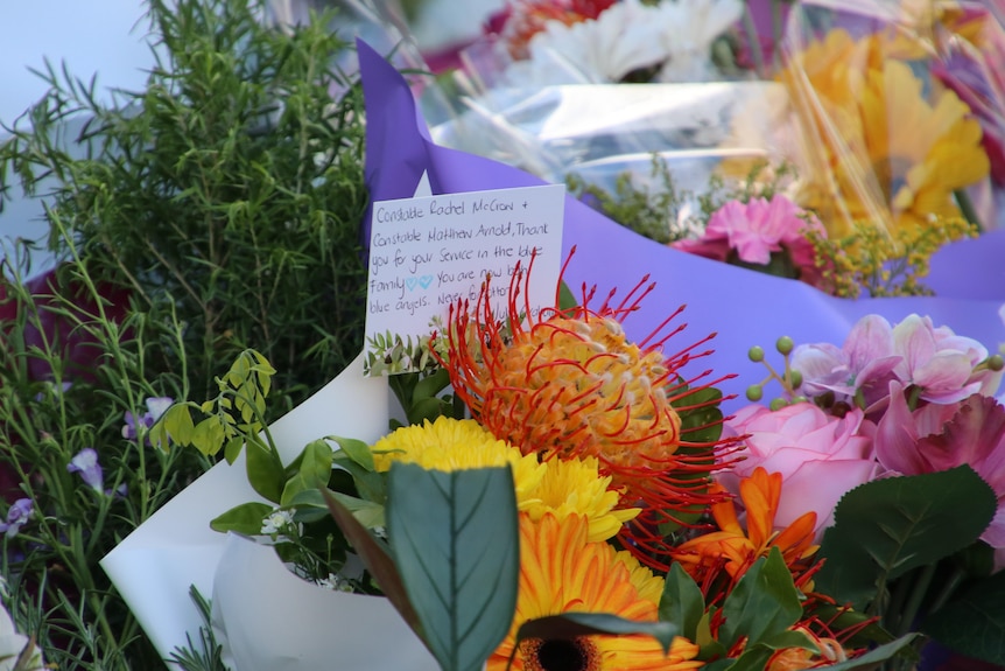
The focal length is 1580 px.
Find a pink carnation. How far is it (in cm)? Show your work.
Position in the image: (759, 235)
Endpoints: (674, 243), (824, 233)
Size in pixels = sqrt((824 - 674)^2 + (243 - 233)^2) = 150 px
Physical size: about 8.0 cm
Depth = focal length * physical size / size in pixels = 1580 * 8.0 / 150 = 84.3 cm
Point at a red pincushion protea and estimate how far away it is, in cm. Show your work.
Position in the image: (589, 398)
Endpoints: (458, 302), (719, 496)
Size in pixels = sqrt((719 - 458)^2 + (496 - 302)^2) = 325 px
Physical size: about 12.0 cm
Depth = focal length * physical size / size in pixels = 1580 * 12.0 / 325 = 58.3 cm
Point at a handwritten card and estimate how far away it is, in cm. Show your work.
Position in the image: (457, 257)
Endpoints: (366, 296), (562, 210)
Size in pixels = sqrt((562 - 366)^2 + (296 - 210)^2) = 214 px
Physical size: about 8.3 cm
Depth = focal length * physical size / size in pixels = 1580 * 8.3 / 214 = 61.3 cm
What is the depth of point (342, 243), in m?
0.71
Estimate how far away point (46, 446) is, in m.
0.63
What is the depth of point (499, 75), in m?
0.92
